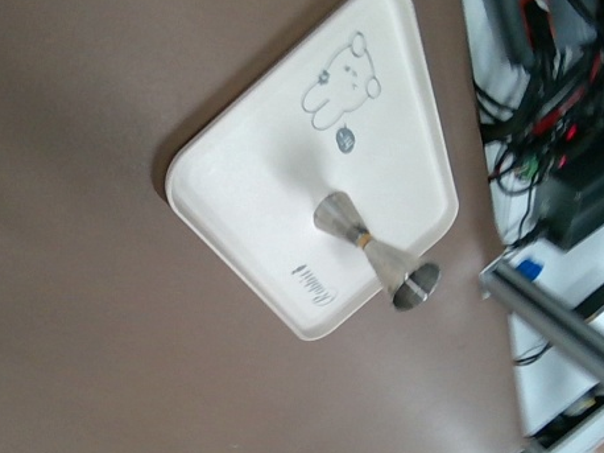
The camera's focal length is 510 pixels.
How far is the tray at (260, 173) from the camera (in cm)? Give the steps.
Real size ~ 22.1 cm
Opposite edges: (229, 266), (430, 86)
Apparent size = sqrt((430 - 229)**2 + (266 - 86)**2) = 270 px
Distance from the camera = focal length * real size / apparent size = 510 * 22.1 / 270 = 41.7 cm
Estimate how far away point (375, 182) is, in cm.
47.1
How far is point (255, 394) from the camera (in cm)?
61.5
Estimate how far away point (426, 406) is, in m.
0.95
